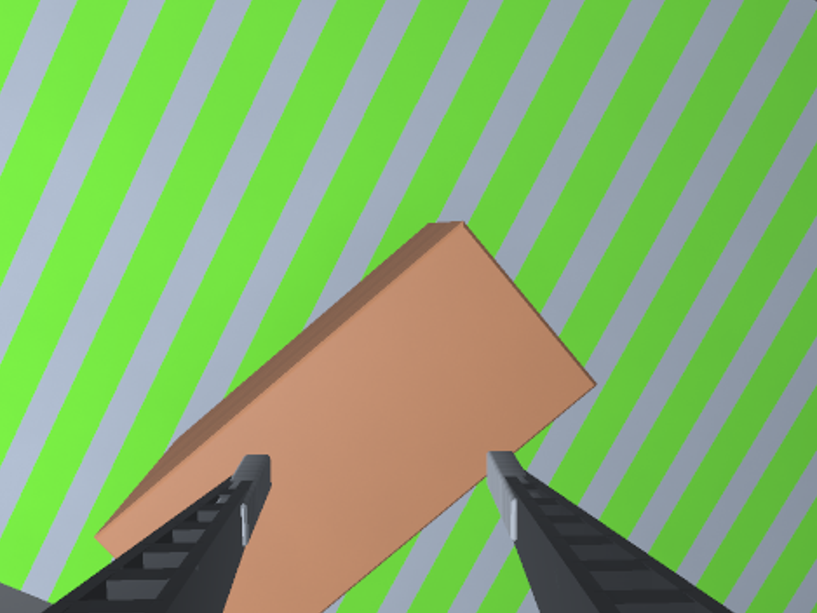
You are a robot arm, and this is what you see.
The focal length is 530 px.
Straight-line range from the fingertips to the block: 1.5cm.
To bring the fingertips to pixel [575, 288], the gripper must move 7.4cm to the right, 3.3cm up and 8.2cm forward.
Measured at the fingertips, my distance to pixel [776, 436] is 18.1cm.
